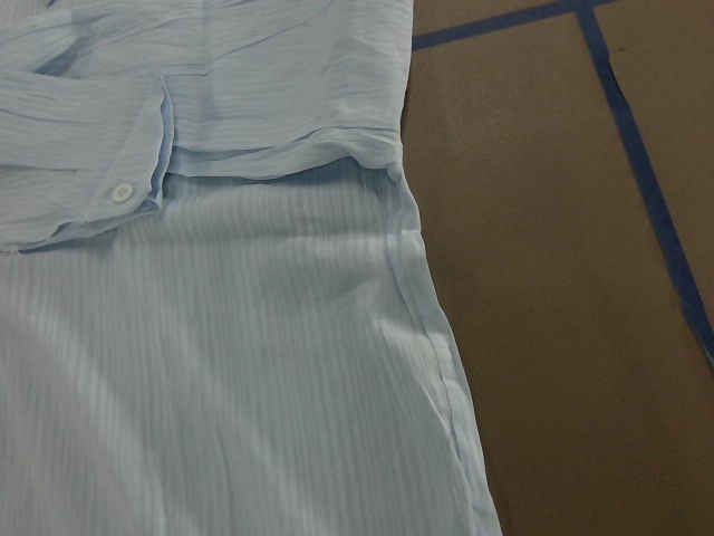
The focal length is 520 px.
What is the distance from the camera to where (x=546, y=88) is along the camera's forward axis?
28.6 cm

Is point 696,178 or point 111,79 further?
point 111,79

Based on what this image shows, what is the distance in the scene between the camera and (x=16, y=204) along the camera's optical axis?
0.317 m

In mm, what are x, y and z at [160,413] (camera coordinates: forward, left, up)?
(265, 102, -76)

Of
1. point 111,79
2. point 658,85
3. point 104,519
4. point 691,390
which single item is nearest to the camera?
point 691,390

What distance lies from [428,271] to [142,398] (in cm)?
16.2

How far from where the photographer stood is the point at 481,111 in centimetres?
28.9

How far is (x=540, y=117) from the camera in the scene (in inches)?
11.08

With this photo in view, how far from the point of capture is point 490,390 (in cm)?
24.4

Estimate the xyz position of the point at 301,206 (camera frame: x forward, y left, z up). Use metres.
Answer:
(0.284, 0.031, 0.033)

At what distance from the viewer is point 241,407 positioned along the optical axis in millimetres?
259

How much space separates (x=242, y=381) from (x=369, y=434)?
2.77 inches

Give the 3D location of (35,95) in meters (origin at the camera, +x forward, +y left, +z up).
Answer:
(0.334, 0.210, 0.111)

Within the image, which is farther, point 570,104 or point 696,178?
point 570,104

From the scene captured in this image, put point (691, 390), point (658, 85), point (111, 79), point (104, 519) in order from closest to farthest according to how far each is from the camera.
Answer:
point (691, 390), point (104, 519), point (658, 85), point (111, 79)

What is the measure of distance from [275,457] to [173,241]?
0.132 m

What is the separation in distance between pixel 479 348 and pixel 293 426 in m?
0.098

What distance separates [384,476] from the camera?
23.7 centimetres

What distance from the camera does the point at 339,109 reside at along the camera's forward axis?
0.287 metres

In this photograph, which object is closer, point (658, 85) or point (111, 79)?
point (658, 85)

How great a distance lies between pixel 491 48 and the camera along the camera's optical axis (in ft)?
0.985

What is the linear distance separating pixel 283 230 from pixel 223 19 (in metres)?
0.160

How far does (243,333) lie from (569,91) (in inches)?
8.67
